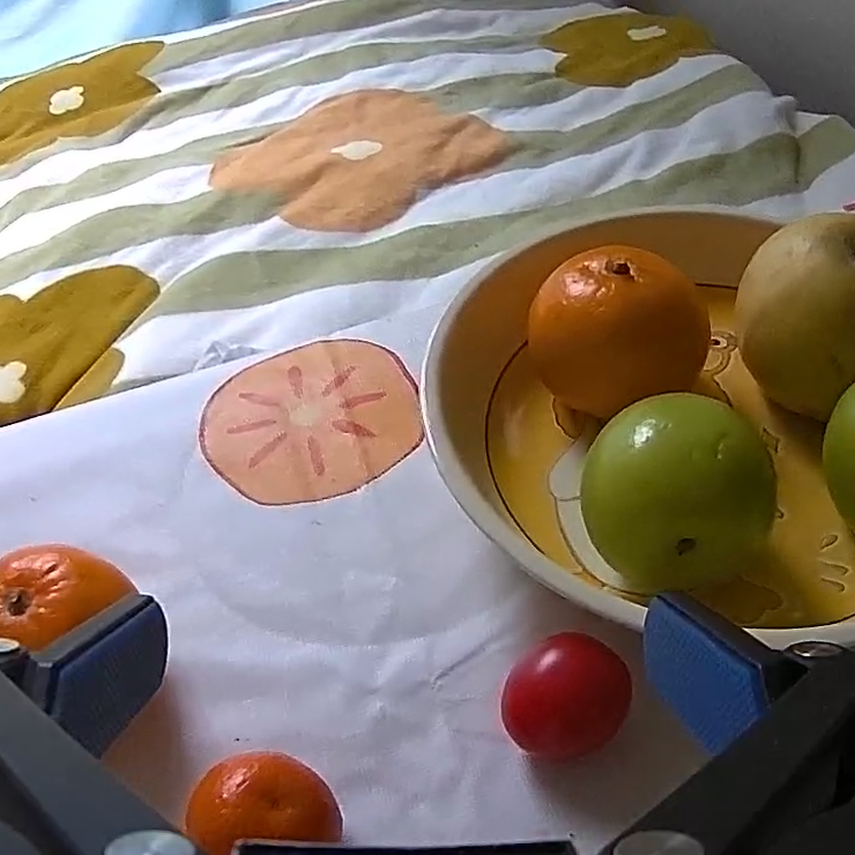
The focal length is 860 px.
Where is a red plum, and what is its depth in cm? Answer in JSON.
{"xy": [565, 697], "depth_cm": 20.3}
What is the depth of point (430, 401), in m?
0.262
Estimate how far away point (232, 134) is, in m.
0.899
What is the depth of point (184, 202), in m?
0.799
